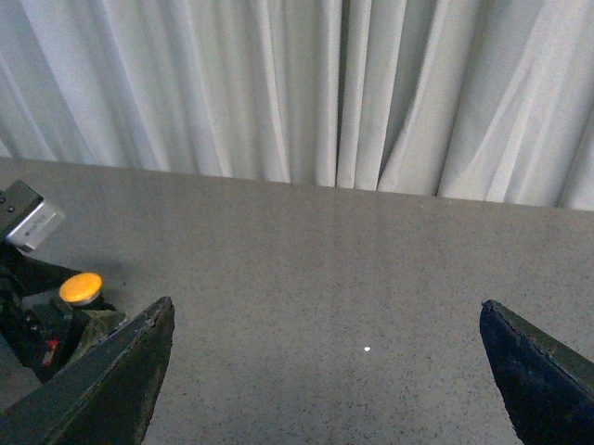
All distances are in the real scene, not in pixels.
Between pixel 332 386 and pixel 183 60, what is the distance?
1.856 feet

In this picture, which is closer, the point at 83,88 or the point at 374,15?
the point at 374,15

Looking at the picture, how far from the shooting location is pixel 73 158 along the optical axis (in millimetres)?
820

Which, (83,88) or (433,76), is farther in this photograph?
(83,88)

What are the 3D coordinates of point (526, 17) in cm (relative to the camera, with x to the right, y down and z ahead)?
(27.6, -25.3, 44.0)

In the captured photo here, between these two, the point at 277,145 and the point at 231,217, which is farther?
the point at 277,145

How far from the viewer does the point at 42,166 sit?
81.2 centimetres

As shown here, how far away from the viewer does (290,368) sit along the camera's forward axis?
35.9 cm

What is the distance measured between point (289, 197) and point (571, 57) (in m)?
0.45

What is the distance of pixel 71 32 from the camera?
66.3cm

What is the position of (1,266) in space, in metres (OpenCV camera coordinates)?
(-0.247, 0.033, 0.305)

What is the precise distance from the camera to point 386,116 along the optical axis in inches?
22.68

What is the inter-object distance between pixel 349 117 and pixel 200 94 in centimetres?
27.0

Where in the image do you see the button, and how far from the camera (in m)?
[80, 288], 0.352 m

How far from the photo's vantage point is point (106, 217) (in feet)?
2.01

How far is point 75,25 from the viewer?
656 millimetres

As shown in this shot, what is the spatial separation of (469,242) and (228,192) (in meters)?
0.41

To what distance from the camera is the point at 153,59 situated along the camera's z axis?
0.66m
